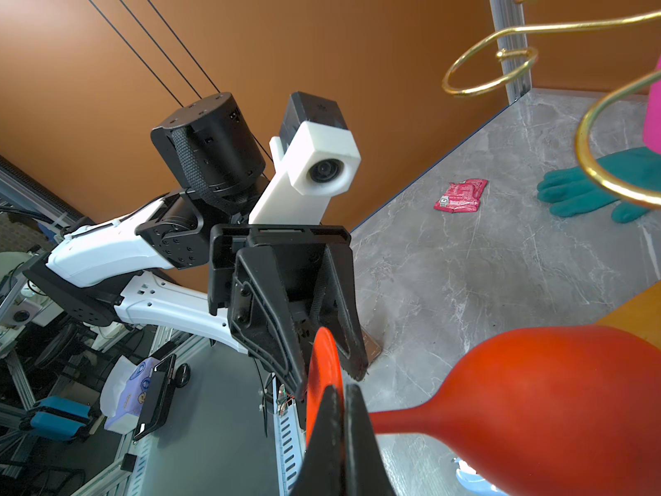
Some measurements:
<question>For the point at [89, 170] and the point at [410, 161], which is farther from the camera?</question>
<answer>point at [410, 161]</answer>
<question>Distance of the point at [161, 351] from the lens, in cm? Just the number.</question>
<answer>87.7</answer>
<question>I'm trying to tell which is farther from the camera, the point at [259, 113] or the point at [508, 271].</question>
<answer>point at [259, 113]</answer>
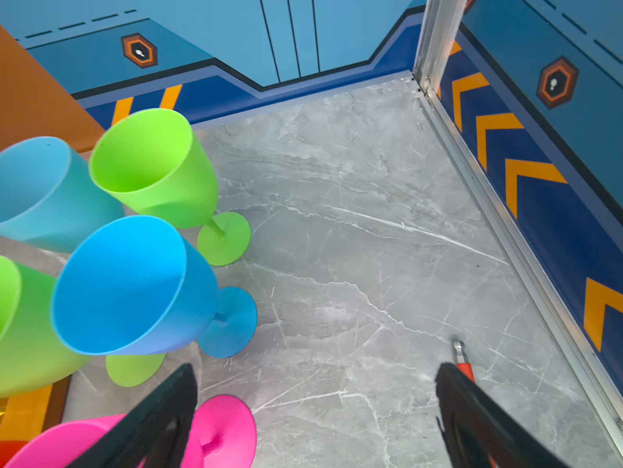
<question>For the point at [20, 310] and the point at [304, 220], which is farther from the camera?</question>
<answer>point at [304, 220]</answer>
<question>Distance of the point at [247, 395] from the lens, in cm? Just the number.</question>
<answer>28.0</answer>
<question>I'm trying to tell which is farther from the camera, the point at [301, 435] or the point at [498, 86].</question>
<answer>point at [498, 86]</answer>
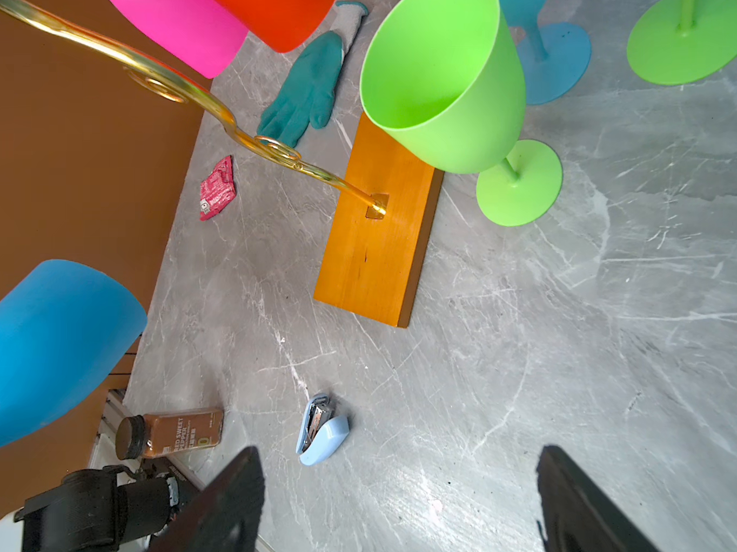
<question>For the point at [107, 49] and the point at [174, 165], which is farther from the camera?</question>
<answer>point at [174, 165]</answer>
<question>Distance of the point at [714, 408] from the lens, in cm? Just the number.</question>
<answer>20.4</answer>
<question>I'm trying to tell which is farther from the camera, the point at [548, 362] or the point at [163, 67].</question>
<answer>point at [548, 362]</answer>
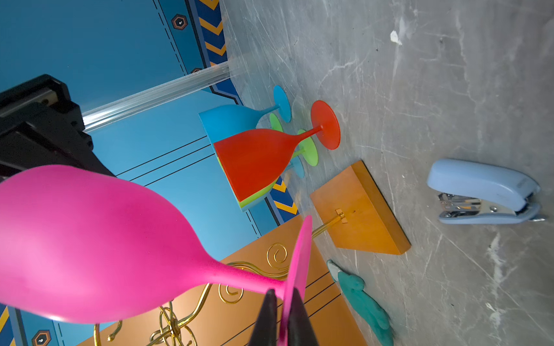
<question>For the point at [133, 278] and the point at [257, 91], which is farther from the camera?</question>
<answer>point at [257, 91]</answer>
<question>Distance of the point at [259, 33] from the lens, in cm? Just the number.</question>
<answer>42.6</answer>
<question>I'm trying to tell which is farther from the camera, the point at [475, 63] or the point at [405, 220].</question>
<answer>point at [405, 220]</answer>
